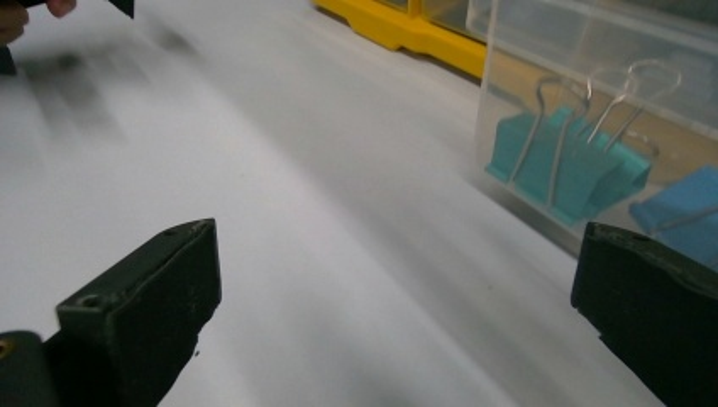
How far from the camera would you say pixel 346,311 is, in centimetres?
15.3 cm
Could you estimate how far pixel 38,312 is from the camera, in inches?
6.5 in
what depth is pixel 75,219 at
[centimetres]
20.1 cm
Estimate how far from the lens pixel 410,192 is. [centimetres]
19.0 cm
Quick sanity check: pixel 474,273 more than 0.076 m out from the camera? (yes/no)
yes
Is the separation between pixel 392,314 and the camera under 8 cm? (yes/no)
no
